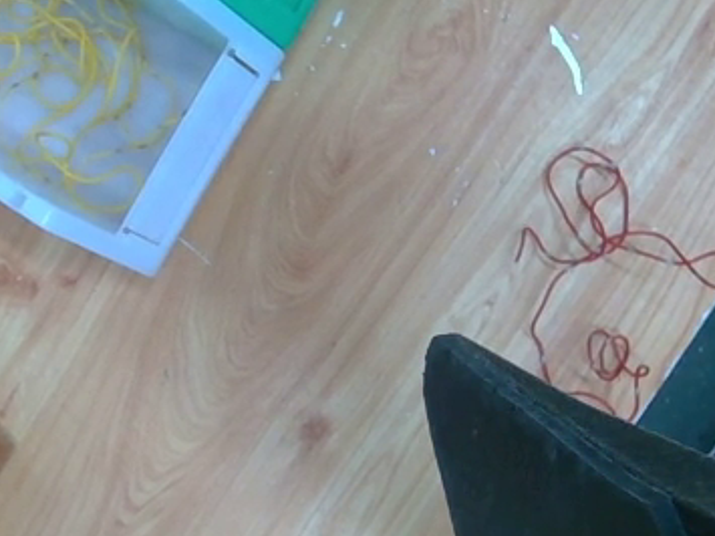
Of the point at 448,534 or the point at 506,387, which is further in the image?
the point at 448,534

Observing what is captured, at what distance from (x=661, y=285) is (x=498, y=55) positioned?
12.6 cm

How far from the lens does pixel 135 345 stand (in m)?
0.423

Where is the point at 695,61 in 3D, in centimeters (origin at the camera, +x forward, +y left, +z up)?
(42.3, -14.8, 9.3)

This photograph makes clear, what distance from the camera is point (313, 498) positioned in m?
0.422

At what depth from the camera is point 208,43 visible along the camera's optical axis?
0.401 meters

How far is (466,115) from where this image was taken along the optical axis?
423mm

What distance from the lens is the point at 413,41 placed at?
0.424 meters

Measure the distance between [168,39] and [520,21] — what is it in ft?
0.549

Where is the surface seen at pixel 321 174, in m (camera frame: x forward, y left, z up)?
(0.423, 0.019, 0.045)

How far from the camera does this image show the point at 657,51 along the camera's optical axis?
0.423 meters

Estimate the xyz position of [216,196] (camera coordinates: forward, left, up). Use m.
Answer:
(0.424, 0.070, 0.035)

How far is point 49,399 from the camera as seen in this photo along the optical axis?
1.386 ft

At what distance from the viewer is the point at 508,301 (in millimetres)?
422

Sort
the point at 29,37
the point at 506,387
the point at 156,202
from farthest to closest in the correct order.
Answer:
the point at 29,37
the point at 156,202
the point at 506,387

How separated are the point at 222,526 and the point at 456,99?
23.2cm

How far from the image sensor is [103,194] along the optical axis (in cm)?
41.8

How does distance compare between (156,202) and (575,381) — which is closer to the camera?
(156,202)

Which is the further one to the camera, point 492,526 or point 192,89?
point 192,89

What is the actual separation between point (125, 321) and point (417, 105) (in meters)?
0.176

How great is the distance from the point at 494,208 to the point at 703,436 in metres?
0.135

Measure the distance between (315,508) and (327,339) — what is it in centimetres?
8.0

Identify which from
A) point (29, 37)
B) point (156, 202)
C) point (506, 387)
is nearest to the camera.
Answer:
point (506, 387)
